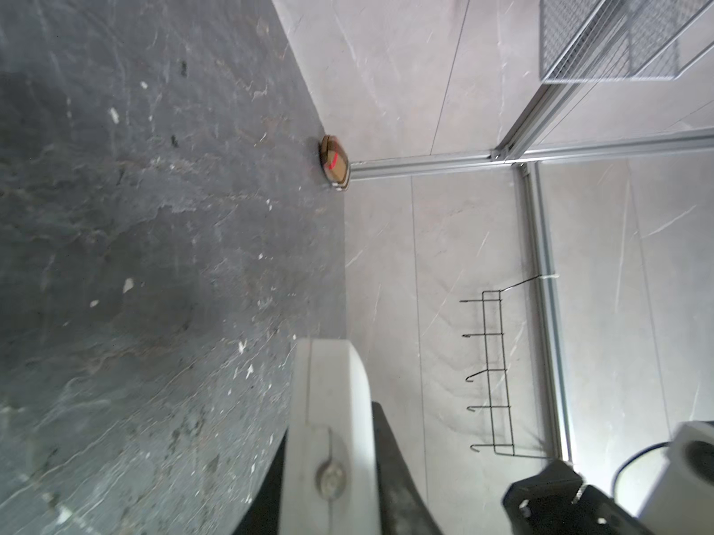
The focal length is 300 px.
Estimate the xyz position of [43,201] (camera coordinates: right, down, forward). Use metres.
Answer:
(-0.107, -0.021, 0.095)

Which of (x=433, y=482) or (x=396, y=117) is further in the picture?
(x=433, y=482)

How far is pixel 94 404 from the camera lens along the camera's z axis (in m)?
0.11

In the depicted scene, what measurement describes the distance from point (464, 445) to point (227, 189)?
0.77 meters

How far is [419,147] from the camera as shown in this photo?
73.5cm

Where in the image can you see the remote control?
[328,408]

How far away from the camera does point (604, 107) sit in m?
0.60

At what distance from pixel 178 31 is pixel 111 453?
0.666 ft

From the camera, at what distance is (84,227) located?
0.356 ft

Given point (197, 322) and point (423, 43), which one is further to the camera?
point (423, 43)

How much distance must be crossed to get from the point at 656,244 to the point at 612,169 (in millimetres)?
189

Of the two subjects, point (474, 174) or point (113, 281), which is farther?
point (474, 174)

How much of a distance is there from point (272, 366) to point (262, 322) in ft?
0.16

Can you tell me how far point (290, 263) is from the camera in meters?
0.35

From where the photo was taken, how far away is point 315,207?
46.8 cm

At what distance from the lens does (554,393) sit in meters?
0.71

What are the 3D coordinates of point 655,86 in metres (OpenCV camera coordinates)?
(0.529, -0.301, 0.552)

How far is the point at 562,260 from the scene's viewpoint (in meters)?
0.75
